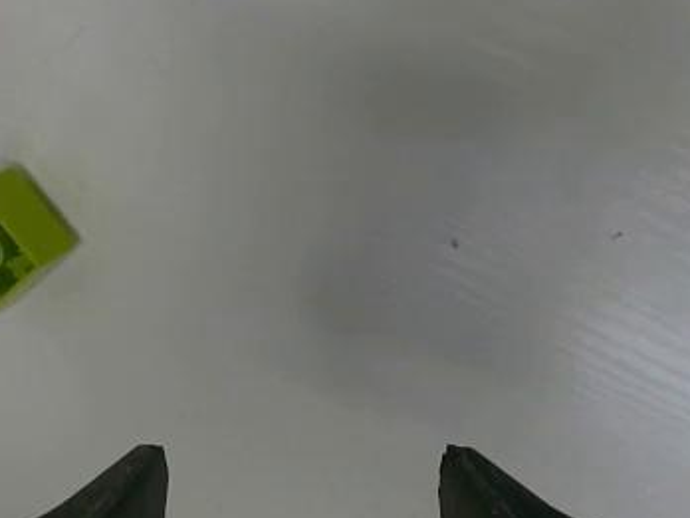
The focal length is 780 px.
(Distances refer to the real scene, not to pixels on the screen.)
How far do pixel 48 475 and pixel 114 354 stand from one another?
7.7 cm

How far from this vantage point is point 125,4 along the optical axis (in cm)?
22.0

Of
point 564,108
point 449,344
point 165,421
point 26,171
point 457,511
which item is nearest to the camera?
point 457,511

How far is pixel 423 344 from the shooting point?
229mm

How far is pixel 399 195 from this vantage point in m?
0.215

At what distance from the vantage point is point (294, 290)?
0.776ft

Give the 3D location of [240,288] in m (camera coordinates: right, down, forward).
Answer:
(-0.032, 0.010, 0.242)

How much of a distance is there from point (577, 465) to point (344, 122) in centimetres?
12.0

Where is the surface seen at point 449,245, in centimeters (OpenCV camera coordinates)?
(2.8, -0.3, 21.5)

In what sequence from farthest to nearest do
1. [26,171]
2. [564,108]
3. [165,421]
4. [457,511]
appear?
1. [165,421]
2. [26,171]
3. [564,108]
4. [457,511]

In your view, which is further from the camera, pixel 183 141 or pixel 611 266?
pixel 183 141

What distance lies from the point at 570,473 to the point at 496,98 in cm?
11.2

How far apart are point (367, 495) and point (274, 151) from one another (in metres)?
0.118

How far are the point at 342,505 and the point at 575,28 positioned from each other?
0.165 meters

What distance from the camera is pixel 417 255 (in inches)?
8.65

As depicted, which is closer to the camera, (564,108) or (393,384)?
(564,108)

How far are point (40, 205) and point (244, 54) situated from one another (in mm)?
86

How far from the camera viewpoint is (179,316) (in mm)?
254

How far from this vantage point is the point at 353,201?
22.0 centimetres

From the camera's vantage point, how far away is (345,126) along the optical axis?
213 mm

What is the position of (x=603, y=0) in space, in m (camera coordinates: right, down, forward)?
(0.058, -0.057, 0.183)

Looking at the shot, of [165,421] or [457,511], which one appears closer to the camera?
[457,511]

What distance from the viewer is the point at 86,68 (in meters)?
0.231
